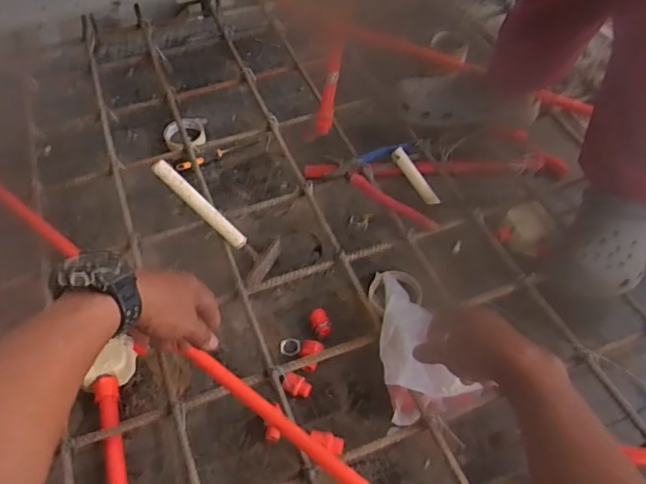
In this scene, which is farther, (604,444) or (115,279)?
(115,279)

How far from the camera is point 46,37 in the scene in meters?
1.273

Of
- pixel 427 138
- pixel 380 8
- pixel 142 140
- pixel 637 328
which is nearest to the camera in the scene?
pixel 637 328

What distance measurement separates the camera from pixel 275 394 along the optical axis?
774mm

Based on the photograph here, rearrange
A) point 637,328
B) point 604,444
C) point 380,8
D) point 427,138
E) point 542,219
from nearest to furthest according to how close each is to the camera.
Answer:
point 604,444, point 637,328, point 542,219, point 427,138, point 380,8

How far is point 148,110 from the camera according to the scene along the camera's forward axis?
1.243 metres

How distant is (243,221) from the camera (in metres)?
1.044

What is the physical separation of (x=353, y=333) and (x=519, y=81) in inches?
22.11

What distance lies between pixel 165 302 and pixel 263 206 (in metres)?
0.598

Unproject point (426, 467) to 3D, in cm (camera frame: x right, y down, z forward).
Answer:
(14.9, 32.3, 77.7)

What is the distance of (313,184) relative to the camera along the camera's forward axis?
3.407 ft

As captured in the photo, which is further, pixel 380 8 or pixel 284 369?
pixel 380 8

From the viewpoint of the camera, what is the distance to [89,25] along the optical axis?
1.303 meters

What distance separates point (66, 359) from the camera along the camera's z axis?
1.211 feet

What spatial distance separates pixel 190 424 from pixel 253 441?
0.318 ft

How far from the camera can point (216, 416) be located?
82.2 cm

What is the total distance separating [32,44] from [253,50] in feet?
1.696

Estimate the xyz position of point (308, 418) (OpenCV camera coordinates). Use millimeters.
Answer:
(-22, 263, 808)

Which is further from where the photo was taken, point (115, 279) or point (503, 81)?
point (503, 81)

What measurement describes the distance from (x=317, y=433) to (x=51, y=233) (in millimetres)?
566

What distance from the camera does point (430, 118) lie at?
3.627 feet

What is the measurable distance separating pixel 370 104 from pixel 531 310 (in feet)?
2.076

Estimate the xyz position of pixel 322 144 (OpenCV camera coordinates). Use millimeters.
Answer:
(-1, -197, 1096)
